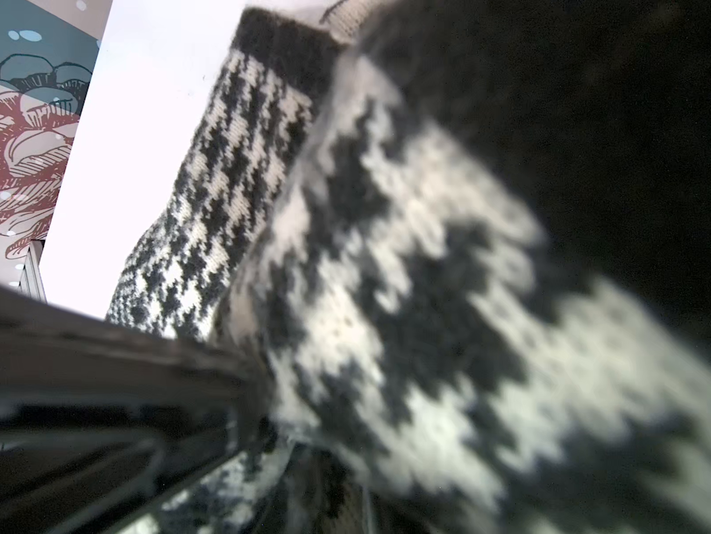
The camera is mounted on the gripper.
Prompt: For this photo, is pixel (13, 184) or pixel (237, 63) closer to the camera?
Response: Pixel (237, 63).

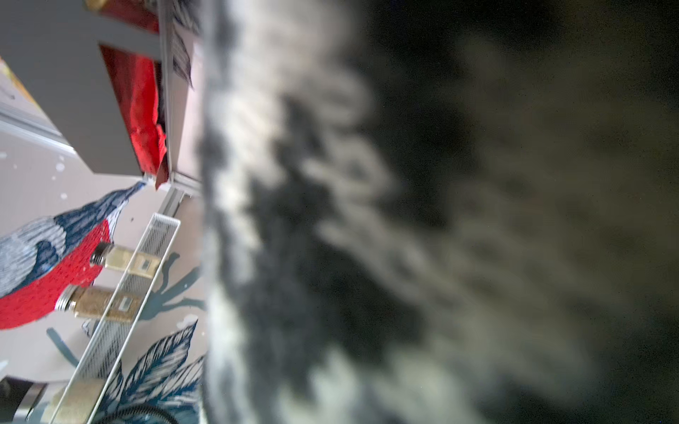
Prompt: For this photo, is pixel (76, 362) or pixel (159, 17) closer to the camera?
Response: Pixel (159, 17).

